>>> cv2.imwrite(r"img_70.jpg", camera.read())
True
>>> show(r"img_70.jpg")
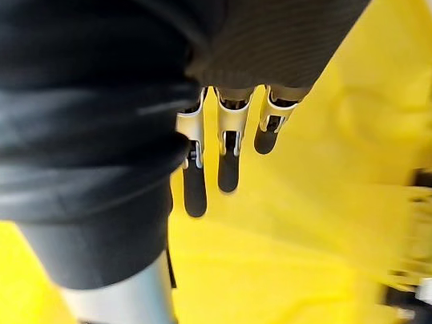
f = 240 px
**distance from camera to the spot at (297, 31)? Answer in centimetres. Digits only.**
6.4

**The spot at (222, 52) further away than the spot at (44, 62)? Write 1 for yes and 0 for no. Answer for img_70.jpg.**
1

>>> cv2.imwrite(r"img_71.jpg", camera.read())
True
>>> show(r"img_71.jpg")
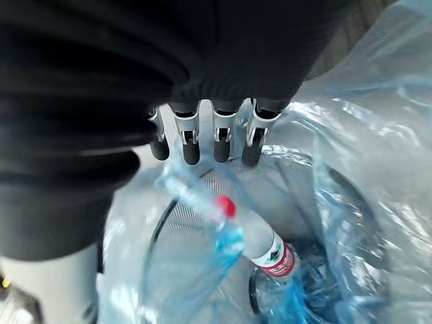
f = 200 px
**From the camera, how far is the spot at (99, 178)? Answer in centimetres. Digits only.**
6.4

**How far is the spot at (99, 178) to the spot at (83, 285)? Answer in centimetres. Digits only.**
8.4

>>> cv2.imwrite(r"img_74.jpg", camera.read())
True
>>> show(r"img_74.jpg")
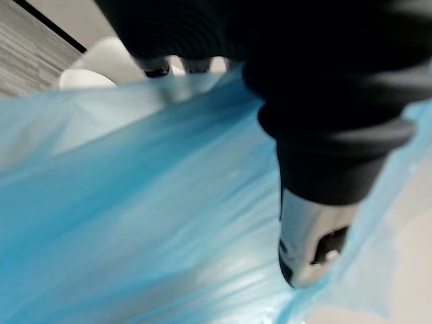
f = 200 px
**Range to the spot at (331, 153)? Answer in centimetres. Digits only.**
5.2

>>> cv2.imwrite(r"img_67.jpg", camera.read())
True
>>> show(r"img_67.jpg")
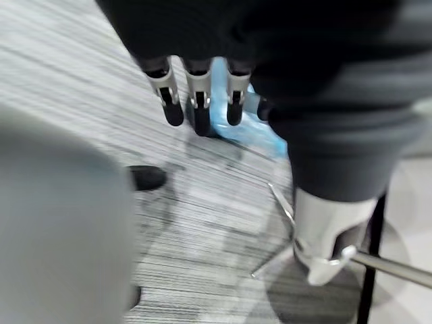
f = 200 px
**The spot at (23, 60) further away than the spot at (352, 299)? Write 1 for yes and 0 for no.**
0

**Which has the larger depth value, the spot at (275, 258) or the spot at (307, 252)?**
spot at (275, 258)

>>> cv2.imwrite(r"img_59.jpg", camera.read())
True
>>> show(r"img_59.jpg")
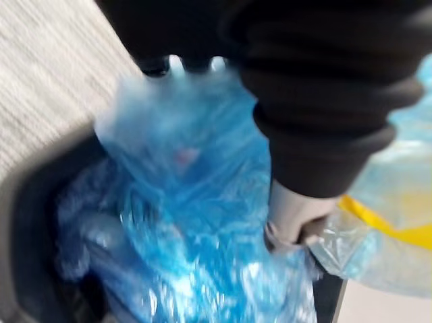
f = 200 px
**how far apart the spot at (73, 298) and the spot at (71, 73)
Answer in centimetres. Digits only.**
50.9

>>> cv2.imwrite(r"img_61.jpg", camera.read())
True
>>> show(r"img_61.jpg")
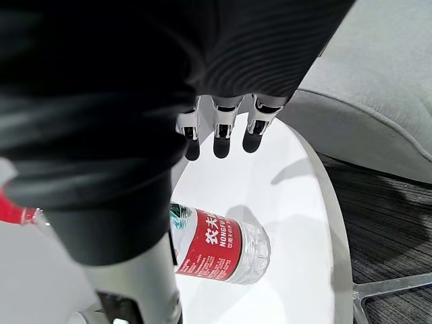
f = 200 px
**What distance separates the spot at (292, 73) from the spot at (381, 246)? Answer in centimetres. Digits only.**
70.5

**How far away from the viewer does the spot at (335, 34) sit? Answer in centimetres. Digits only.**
40.2

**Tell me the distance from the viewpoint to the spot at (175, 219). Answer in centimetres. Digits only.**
16.1

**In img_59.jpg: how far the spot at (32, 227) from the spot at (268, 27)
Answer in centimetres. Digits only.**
18.3

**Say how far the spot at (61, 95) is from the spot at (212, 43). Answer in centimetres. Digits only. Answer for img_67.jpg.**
56.1

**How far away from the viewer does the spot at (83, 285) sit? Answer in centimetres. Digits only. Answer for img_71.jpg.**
11.1

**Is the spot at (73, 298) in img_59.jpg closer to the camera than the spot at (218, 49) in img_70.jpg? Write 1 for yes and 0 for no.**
0

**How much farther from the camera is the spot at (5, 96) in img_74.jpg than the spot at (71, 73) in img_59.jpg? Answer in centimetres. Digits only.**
29.7

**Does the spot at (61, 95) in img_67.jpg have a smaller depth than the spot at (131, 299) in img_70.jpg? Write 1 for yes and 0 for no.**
0

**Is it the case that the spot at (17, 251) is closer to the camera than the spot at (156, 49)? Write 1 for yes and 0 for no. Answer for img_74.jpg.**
0

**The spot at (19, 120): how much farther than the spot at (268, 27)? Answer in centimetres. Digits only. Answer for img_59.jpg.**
34.6

